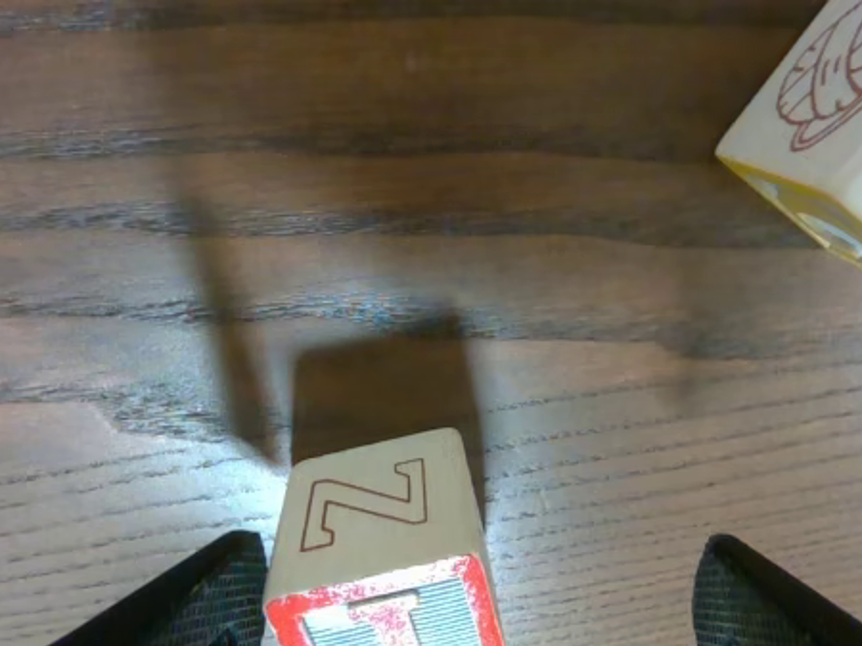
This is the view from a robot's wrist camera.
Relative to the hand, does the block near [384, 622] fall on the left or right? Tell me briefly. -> From what I can see, left.
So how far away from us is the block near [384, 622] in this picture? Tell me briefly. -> Somewhere near 3.4 inches.
